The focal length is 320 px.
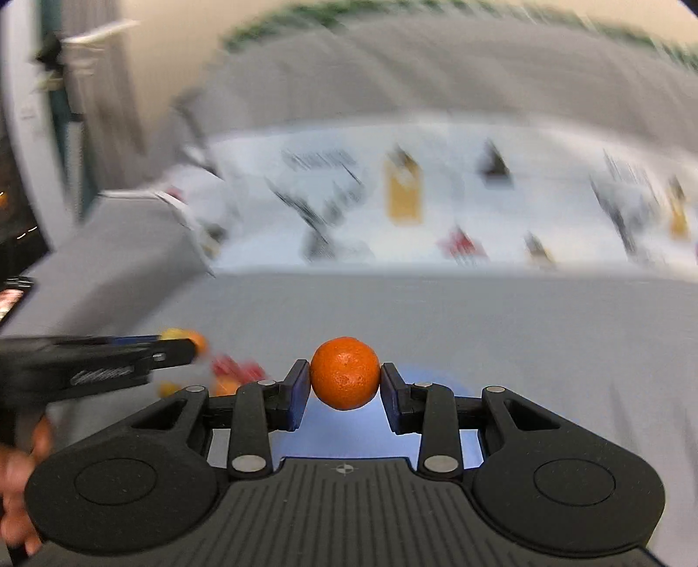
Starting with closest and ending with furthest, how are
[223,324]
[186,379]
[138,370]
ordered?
[138,370], [186,379], [223,324]

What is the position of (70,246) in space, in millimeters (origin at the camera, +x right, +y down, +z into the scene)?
(-403, -68, 345)

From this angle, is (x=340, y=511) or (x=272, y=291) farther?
(x=272, y=291)

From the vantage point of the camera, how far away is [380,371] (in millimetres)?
138

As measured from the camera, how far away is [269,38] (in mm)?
528

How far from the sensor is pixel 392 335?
1.299 feet

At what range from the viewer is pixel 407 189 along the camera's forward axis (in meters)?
0.561

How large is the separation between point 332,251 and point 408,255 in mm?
136

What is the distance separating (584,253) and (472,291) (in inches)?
10.18

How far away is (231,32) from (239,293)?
0.728m

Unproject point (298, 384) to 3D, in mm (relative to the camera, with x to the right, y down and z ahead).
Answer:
(-18, 33, 114)

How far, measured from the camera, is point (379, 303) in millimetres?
447

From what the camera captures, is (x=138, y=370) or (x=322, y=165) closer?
(x=138, y=370)

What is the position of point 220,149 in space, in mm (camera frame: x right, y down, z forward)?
(-257, -290, 581)

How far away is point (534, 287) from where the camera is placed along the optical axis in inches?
16.77

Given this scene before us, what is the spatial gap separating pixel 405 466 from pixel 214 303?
49.2cm

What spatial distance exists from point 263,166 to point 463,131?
0.380 metres

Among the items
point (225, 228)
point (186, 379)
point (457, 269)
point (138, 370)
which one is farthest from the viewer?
point (225, 228)

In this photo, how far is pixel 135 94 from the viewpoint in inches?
29.55

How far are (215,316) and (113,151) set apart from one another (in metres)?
0.731

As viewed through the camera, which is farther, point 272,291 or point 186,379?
point 272,291

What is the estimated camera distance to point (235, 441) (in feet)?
0.211

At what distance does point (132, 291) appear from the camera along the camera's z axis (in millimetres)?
396
